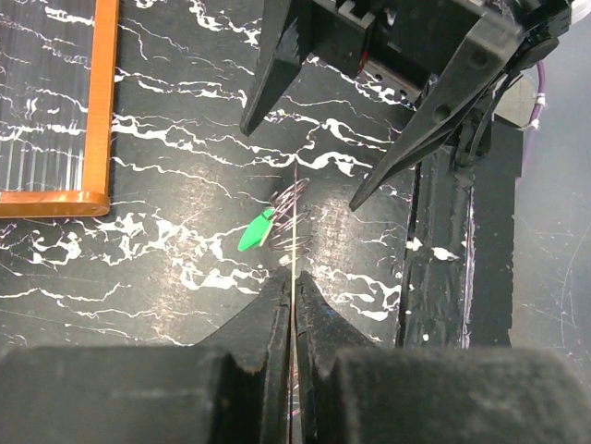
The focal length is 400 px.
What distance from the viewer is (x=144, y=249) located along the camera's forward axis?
1.219 ft

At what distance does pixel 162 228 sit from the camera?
0.380 meters

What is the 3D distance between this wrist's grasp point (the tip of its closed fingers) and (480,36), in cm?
13.7

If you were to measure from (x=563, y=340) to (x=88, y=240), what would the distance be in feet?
1.630

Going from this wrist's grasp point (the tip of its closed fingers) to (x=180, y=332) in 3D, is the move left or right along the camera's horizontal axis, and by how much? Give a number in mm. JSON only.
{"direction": "left", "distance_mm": 102}

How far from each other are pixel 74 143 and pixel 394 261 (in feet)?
1.112

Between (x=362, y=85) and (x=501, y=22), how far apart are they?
295 mm

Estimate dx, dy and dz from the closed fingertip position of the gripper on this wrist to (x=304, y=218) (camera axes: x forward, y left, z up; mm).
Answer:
(259, -10, 22)

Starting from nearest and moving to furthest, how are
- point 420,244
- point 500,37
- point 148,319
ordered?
point 500,37 → point 148,319 → point 420,244

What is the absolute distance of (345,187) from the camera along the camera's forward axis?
1.398 feet

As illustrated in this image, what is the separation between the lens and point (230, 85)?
0.434 meters

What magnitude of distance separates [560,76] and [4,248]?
2.208 ft

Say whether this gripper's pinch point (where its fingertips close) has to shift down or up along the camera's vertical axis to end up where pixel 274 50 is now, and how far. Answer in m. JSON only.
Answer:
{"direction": "up", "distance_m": 0.119}

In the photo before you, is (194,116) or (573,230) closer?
(194,116)

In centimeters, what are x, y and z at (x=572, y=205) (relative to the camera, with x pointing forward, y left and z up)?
(47.5, -33.5, 2.0)

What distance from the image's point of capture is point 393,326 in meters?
0.394

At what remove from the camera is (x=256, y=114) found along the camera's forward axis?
260 mm

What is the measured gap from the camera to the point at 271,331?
87mm

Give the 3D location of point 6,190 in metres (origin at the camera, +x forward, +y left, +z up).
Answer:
(0.364, 0.265, 0.029)

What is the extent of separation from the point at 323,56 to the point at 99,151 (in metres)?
0.222

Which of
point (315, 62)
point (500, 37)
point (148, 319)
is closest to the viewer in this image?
point (500, 37)

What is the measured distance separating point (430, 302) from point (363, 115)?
8.57 inches

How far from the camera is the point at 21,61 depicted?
39.8 cm

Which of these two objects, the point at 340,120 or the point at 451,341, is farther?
the point at 340,120

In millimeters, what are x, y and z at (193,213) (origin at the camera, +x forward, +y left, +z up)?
(389, 99, 8)

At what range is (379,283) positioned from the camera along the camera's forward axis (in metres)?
0.404

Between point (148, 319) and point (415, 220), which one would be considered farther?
point (415, 220)
